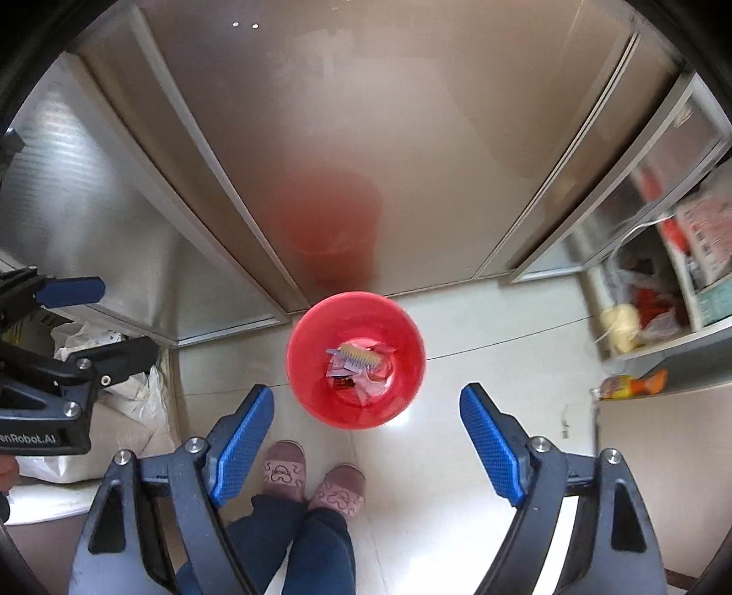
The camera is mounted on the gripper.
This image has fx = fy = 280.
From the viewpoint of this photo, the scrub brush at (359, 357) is 23 in away.
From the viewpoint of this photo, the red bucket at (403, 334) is 20 in away.
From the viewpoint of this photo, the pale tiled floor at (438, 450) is 23 in away.
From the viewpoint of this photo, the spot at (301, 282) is 19 in away.
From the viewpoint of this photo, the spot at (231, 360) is 26 in away.
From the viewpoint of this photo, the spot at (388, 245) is 16 in away.
